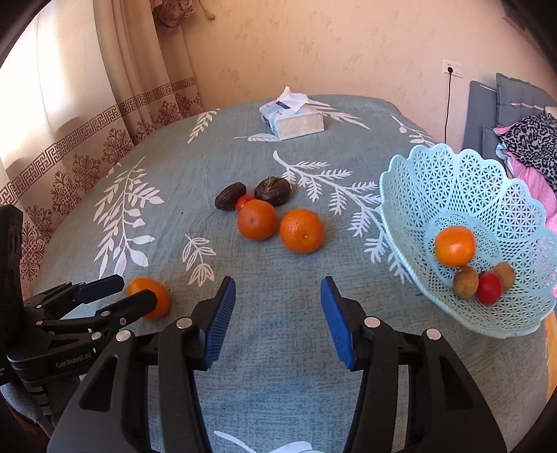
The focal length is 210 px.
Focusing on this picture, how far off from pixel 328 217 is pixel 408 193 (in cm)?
9.0

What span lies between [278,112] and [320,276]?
1.024 ft

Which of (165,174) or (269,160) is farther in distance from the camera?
(165,174)

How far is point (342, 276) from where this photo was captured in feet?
0.56

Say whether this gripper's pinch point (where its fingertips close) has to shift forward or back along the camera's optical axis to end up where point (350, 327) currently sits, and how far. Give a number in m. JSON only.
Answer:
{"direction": "back", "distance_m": 0.055}

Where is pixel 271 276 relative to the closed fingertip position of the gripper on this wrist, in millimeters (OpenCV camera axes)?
(-5, 4, 53)

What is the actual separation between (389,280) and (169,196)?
315 millimetres

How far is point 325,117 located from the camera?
0.42m

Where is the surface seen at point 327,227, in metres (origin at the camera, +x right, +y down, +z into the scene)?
(0.051, -0.001, 0.210)

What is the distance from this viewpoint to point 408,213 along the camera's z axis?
0.18m

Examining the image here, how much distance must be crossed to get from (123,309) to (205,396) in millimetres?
84

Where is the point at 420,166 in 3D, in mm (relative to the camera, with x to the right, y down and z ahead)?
(159, -69, 191)

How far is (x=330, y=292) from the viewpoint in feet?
0.34

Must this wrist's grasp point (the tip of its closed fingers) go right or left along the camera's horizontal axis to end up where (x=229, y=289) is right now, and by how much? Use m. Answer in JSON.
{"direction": "left", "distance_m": 0.026}

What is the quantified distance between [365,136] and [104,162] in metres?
0.74

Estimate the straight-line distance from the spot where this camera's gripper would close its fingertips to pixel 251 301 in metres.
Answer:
0.05

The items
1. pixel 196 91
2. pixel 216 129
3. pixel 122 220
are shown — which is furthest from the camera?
pixel 196 91

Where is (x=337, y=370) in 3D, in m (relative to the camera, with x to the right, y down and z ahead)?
(0.041, 0.094, 0.115)

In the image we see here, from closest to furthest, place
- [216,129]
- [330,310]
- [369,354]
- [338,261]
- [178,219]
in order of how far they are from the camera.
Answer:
[369,354] → [330,310] → [338,261] → [178,219] → [216,129]

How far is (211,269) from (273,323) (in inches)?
3.26

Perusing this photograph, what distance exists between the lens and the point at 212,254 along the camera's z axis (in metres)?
0.21

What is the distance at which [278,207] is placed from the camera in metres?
0.24

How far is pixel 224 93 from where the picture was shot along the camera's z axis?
99.6cm

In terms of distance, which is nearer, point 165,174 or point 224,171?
point 224,171

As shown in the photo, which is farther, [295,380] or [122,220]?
[122,220]

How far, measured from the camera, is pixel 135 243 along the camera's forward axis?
0.788 feet

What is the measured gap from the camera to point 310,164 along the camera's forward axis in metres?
0.29
